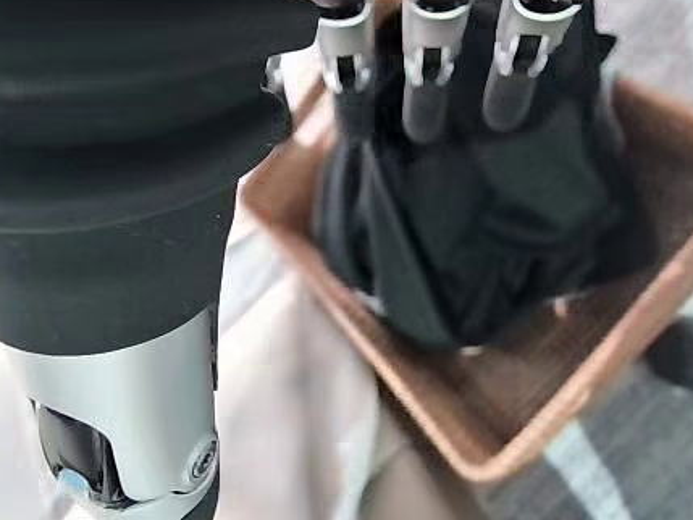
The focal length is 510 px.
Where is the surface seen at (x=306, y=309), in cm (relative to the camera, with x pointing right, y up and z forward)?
(-3.6, -4.4, 45.8)

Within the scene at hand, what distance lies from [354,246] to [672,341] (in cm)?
32.6

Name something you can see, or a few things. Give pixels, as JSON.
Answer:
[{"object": "black cloth", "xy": [488, 236]}]

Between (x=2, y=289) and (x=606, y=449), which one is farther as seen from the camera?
(x=606, y=449)

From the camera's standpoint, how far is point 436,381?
432 mm

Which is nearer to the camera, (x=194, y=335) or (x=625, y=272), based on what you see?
(x=194, y=335)

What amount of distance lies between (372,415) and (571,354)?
172 mm

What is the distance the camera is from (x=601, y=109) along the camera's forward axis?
34.6 centimetres

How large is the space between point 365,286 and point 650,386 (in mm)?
309

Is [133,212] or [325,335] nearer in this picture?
[133,212]

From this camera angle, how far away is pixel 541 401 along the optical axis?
0.41 meters

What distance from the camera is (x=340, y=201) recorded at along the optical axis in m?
0.40

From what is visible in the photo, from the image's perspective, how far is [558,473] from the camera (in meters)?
0.51

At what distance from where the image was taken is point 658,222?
394 mm

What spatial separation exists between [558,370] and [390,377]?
146mm

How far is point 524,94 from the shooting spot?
0.561ft

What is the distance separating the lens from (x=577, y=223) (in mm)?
341

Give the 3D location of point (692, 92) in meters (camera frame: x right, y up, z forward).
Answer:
(0.368, 0.178, 0.532)
